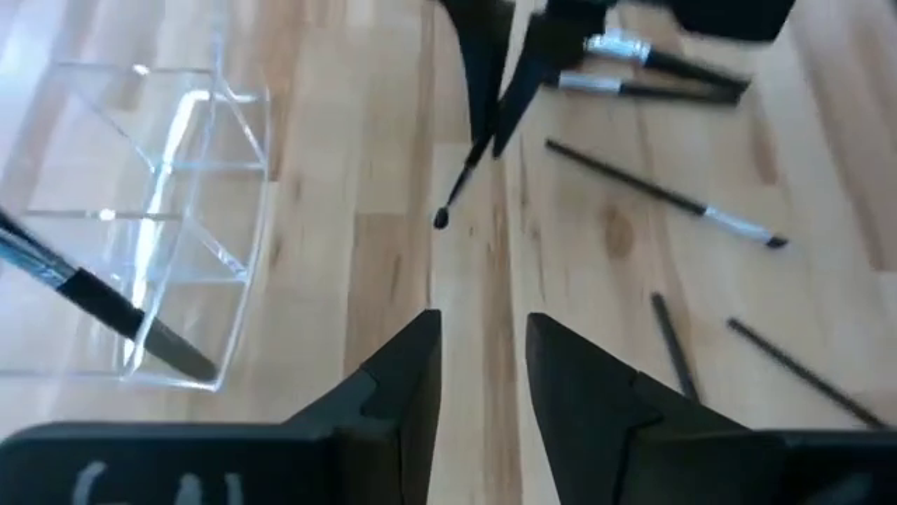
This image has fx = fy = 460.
The camera sees the thin black-handled brush at x=698, y=209 at a depth of 10.6 inches.
The silver ferrule at x=746, y=229 is located 9.1 inches from the end effector's fingertips.
Horizontally, the thin black-handled brush at x=698, y=209 is offset from the gripper to the right.
